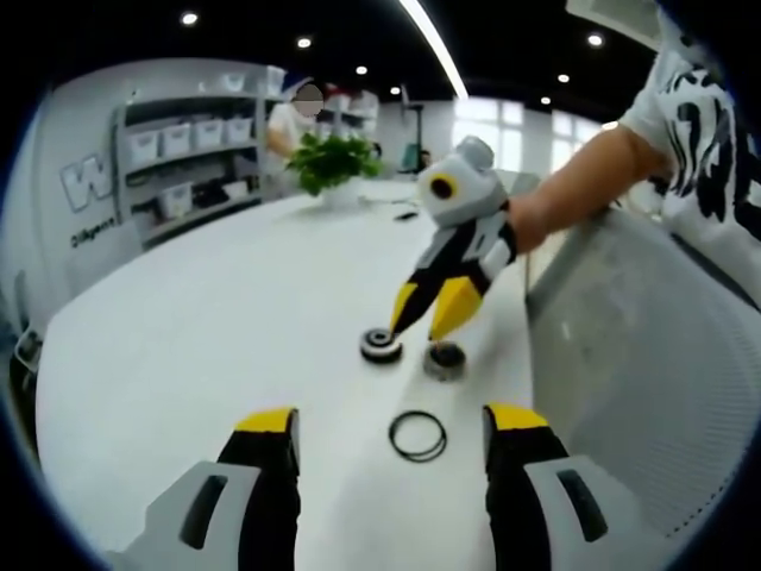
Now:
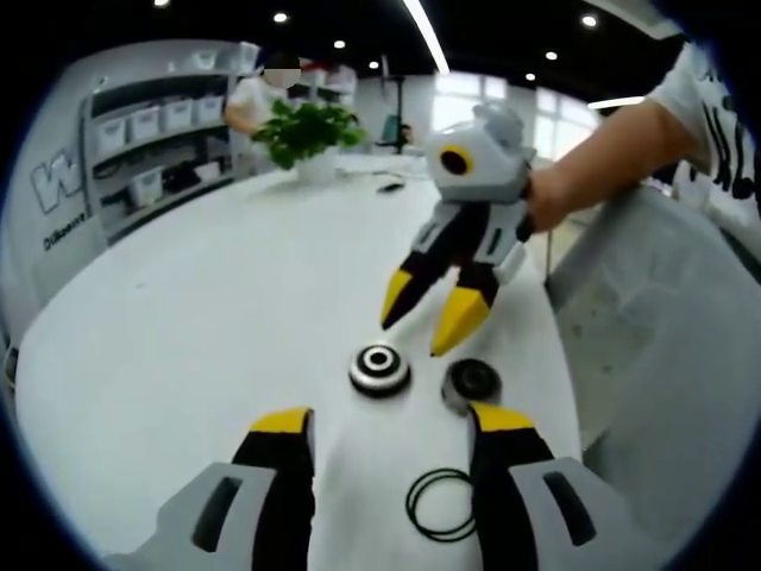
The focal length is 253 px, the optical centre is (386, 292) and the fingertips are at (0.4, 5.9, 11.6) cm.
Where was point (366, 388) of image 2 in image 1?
[370, 355]
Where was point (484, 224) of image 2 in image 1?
[472, 234]
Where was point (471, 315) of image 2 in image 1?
[461, 300]
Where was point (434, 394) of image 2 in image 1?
[419, 362]
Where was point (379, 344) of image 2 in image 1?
[382, 329]
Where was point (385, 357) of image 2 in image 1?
[384, 336]
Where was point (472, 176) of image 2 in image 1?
[456, 199]
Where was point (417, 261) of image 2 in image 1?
[421, 275]
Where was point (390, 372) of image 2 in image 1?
[387, 345]
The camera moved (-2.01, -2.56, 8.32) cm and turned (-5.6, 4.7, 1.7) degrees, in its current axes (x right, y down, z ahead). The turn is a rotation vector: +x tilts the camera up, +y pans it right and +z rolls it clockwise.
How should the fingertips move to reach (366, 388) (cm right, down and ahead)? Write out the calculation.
Match in image 1: (370, 355)
Lens distortion: small
With the camera's turn undone = (370, 355) rotated by (5.6, -4.7, -1.7) degrees = (351, 330)
Disparity in y = 330 - 388 = -58 px
Pixels from centre = 330 - 292 = 38 px
Depth = (focal length * move down - pixels from centre * move ahead) / disparity = (253 * (-2.56) - 38 * 8.32) / (-58) = (-647.68 - 316.16) / (-58) = -963.84 / (-58) = 16.6 cm
Right of the camera: about -1.4 cm
Down from the camera: about 6.6 cm
Offset = (right, down, depth) - fingertips = (-1.4, 6.6, 16.6) - (0.4, 5.9, 11.6) = (-1.8, 0.7, 5.0) cm
Between the fingers? no
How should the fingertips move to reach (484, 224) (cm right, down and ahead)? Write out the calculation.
Match in image 1: (472, 234)
Lens distortion: too large to triangulate
Estimated depth: about 20.0 cm
Right of the camera: about 8.4 cm
Down from the camera: about -5.9 cm
Offset = (right, down, depth) - fingertips = (8.4, -5.9, 20.0) - (0.4, 5.9, 11.6) = (8.0, -11.8, 8.4) cm
Between the fingers? no
